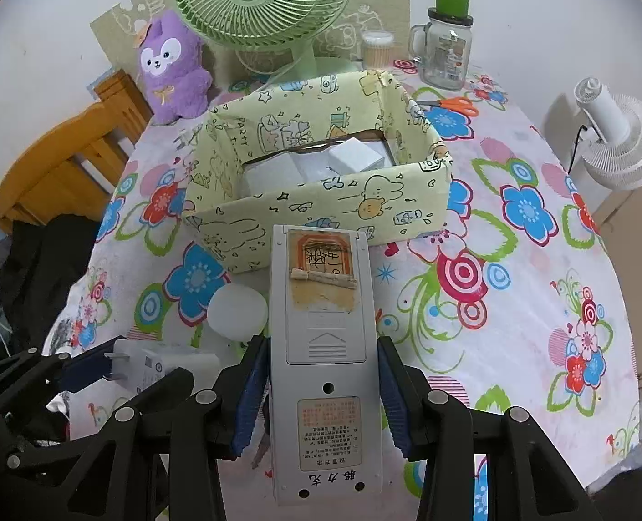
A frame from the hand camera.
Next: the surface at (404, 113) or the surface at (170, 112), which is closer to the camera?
surface at (404, 113)
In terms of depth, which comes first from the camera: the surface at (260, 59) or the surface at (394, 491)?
surface at (394, 491)
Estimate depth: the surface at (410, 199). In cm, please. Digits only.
19.5
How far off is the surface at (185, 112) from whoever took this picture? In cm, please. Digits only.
41.3
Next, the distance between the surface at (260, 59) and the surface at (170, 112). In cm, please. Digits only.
20.0
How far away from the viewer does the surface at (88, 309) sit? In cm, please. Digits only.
27.4
